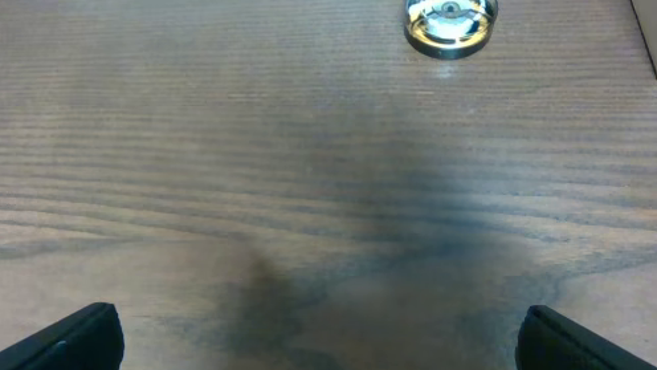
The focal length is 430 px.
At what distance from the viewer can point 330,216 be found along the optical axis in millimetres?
191

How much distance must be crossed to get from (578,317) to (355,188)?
0.10 meters

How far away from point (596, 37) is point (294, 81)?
0.509ft

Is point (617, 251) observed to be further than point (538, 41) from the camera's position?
No

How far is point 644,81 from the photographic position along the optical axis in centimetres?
20.4

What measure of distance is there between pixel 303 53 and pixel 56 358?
19.3cm

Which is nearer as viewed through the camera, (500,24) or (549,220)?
(549,220)

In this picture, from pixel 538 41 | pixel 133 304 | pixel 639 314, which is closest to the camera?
pixel 639 314

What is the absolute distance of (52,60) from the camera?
0.26 meters

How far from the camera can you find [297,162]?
205 mm

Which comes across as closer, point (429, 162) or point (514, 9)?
point (429, 162)

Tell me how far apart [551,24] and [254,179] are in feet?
0.57

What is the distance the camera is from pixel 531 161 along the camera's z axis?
19.2cm

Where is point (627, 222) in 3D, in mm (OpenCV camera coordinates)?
(121, 15, 176)

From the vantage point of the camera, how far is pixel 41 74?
0.25m

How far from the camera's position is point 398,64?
0.22m

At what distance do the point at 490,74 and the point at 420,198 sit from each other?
7.7 centimetres

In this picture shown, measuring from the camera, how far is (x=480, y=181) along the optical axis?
0.626ft

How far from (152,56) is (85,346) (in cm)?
20.3

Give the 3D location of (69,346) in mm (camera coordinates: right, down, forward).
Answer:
(-48, 30, 78)

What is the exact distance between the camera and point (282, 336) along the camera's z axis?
0.561ft

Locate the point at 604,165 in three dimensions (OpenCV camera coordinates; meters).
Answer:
(0.119, -0.009, 0.188)

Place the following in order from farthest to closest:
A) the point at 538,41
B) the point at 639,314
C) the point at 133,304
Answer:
1. the point at 538,41
2. the point at 133,304
3. the point at 639,314
